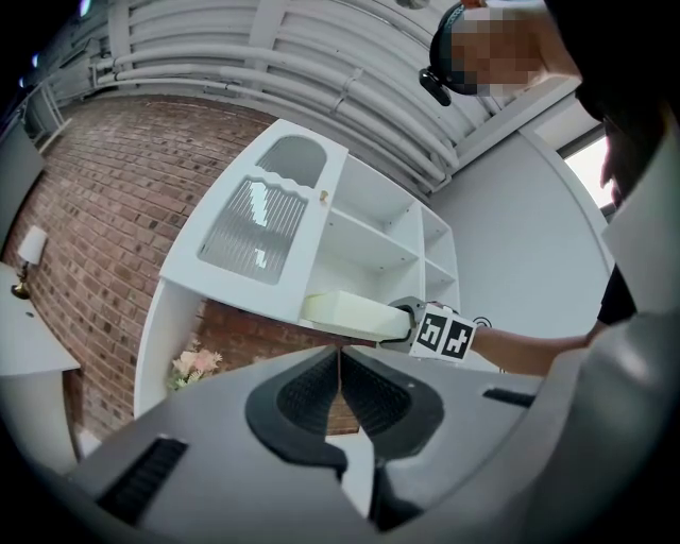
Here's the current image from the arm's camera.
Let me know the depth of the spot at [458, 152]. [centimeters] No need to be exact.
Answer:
109
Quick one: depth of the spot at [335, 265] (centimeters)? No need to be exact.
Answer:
68
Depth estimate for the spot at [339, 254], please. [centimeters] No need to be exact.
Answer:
68
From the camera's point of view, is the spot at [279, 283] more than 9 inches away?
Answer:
Yes
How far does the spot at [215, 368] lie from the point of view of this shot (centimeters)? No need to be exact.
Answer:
34
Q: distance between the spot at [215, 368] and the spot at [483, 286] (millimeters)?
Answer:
1381
